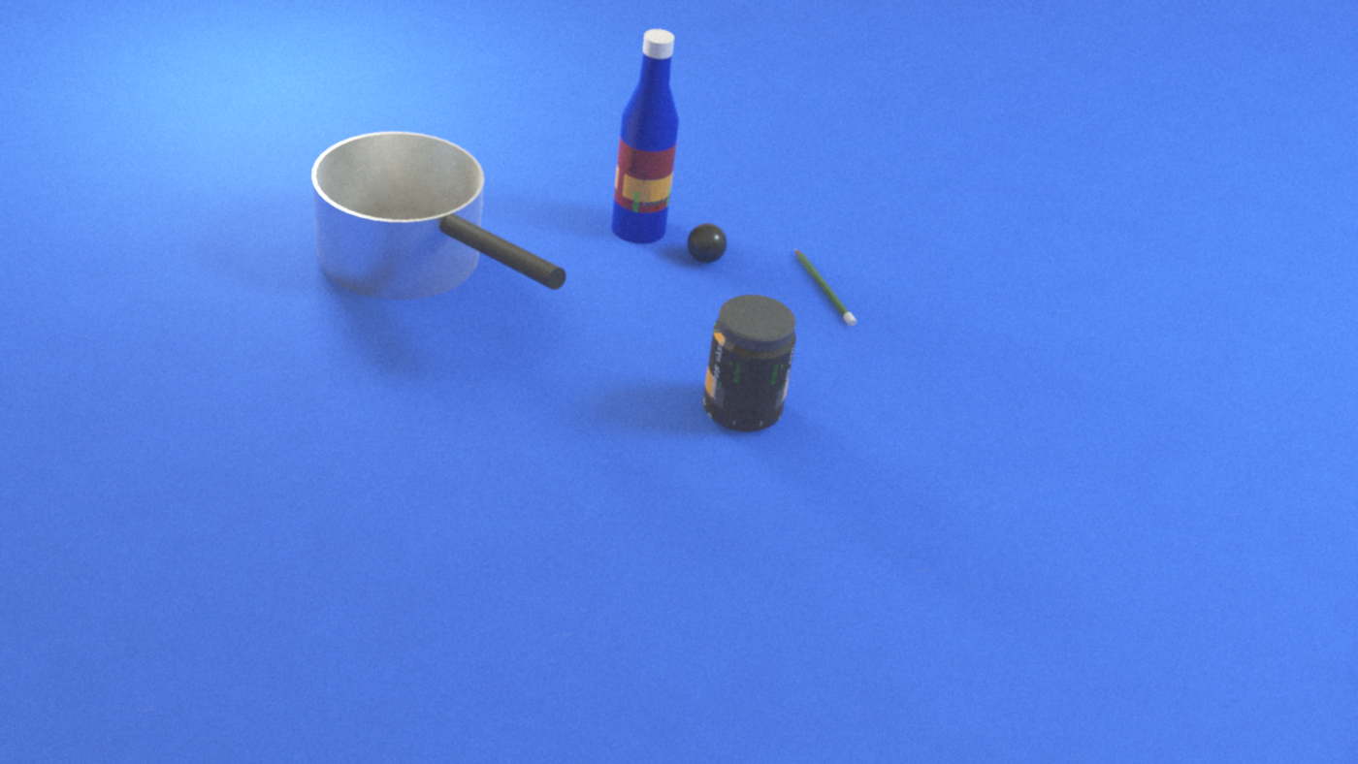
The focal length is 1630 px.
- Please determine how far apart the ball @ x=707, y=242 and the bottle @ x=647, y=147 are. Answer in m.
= 0.12
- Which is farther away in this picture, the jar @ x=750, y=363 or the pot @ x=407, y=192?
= pot
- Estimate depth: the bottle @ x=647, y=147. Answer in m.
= 1.68
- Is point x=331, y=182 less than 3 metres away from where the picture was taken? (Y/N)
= Y
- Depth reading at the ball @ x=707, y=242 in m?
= 1.71
